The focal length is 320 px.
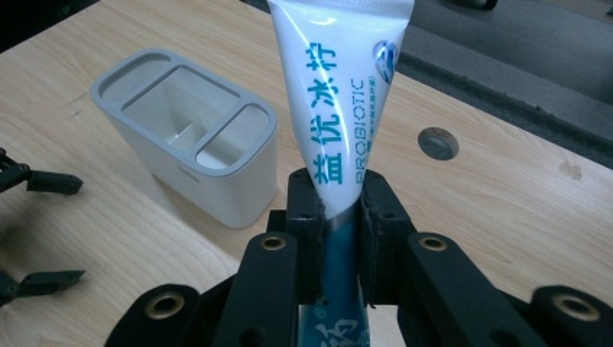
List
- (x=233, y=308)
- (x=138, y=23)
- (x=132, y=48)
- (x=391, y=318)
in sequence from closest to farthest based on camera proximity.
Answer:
(x=233, y=308) → (x=391, y=318) → (x=132, y=48) → (x=138, y=23)

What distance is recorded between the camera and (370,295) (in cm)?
8.0

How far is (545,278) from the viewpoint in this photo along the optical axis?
0.300m

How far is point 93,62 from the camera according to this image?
0.424 m

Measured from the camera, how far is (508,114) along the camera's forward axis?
4.002 ft

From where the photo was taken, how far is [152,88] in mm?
260

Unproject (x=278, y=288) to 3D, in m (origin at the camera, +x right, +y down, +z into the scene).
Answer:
(-0.005, 0.021, 0.057)

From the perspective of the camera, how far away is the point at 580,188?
1.164 ft

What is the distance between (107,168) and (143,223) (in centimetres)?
8.3

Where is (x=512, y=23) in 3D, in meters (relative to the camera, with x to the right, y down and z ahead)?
(1.011, -0.732, 1.526)

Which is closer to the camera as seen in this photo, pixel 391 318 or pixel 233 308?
pixel 233 308

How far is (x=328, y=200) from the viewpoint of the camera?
8.9 cm

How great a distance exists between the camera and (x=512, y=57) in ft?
4.581

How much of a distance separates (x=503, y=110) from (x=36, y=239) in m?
1.429

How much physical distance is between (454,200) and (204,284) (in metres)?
0.269

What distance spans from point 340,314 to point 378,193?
0.037m

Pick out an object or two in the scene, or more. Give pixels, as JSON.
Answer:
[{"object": "grey-rimmed white holder", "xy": [188, 138]}]

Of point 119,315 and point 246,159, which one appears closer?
point 246,159
